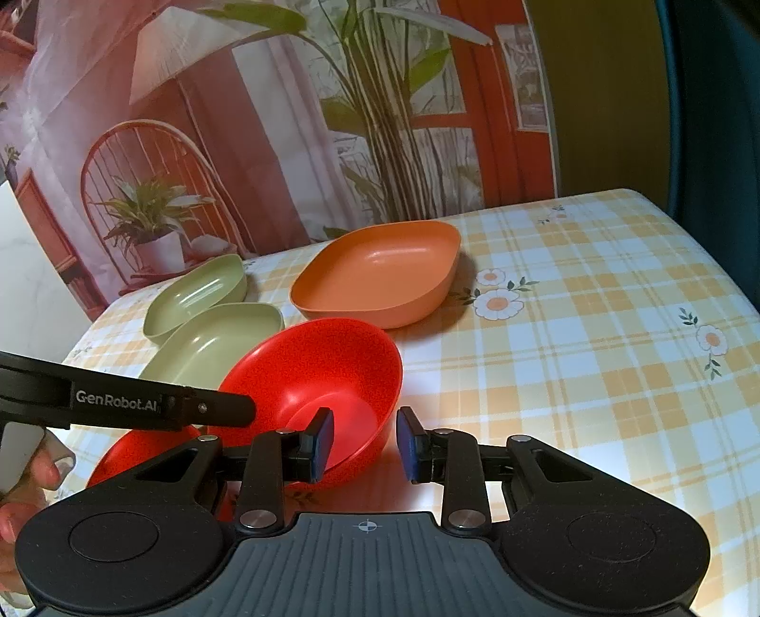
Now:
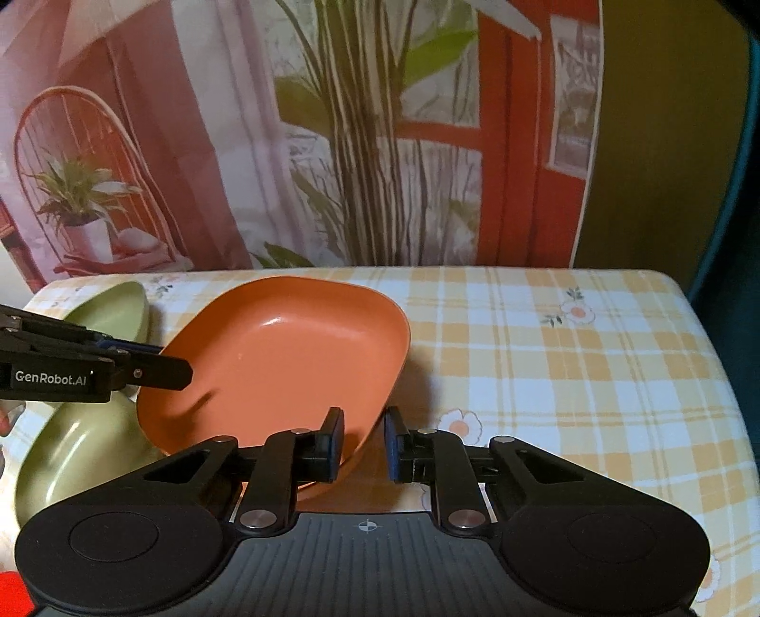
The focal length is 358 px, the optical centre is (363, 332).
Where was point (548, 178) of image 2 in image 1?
[522, 137]
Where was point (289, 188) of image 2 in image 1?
[340, 179]
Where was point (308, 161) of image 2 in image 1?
[352, 156]
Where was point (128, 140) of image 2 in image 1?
[202, 159]
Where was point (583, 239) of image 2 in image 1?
[560, 177]
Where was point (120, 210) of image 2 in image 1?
[194, 220]
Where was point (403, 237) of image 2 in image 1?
[429, 202]
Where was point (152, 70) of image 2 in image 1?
[221, 102]
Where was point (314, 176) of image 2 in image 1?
[358, 167]
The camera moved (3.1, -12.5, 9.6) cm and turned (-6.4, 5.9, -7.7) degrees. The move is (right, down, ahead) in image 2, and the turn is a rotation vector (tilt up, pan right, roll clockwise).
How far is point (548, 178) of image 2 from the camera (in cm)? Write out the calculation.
Match in image 1: (522, 137)
Lens distortion: too large to triangulate
Estimated depth ≈ 27.4 cm
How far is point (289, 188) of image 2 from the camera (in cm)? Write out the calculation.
Match in image 1: (340, 179)
Lens distortion: too large to triangulate
Estimated depth ≈ 35.3 cm
